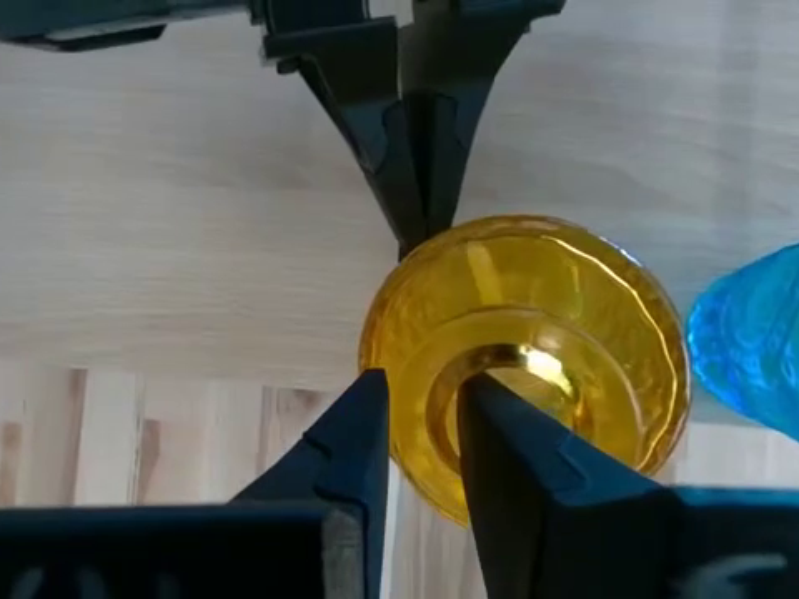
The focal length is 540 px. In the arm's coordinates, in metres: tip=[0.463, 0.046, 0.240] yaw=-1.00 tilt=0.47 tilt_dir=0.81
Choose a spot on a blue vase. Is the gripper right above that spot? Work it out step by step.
Blue vase: at (791, 318)
Spot straight below the gripper: (431, 373)
Error right in the picture ≈ 0.091 m
Error up in the picture ≈ 0.016 m
Picture right, in the arm's axes = (cos(yaw), sin(yaw)) = (cos(-1.00), sin(-1.00)) = (0.540, -0.841)
Picture up, in the arm's axes = (-sin(yaw), cos(yaw)) = (0.841, 0.540)
Move = error right · picture right + error up · picture up = 0.091 · (0.540, -0.841) + 0.016 · (0.841, 0.540) = (0.063, -0.068) m
Goal = tip + move = (0.463, 0.046) + (0.063, -0.068) = (0.526, -0.022) m
Distance to move = √(0.063² + (-0.068)²) = 0.093 m
Lined up (within 0.02 m)? 0.093 ≥ 0.02, so no
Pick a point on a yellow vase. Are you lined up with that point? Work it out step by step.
Yellow vase: at (518, 300)
Spot straight below the gripper: (431, 373)
Error right in the picture ≈ 0.019 m
Error up in the picture ≈ 0.019 m
Picture right, in the arm's axes = (cos(yaw), sin(yaw)) = (cos(-1.00), sin(-1.00)) = (0.540, -0.841)
Picture up, in the arm's axes = (-sin(yaw), cos(yaw)) = (0.841, 0.540)
Move = error right · picture right + error up · picture up = 0.019 · (0.540, -0.841) + 0.019 · (0.841, 0.540) = (0.026, -0.006) m
Goal = tip + move = (0.463, 0.046) + (0.026, -0.006) = (0.489, 0.040) m
Distance to move = √(0.026² + (-0.006)²) = 0.027 m
Lined up (within 0.02 m)? 0.027 ≥ 0.02, so no
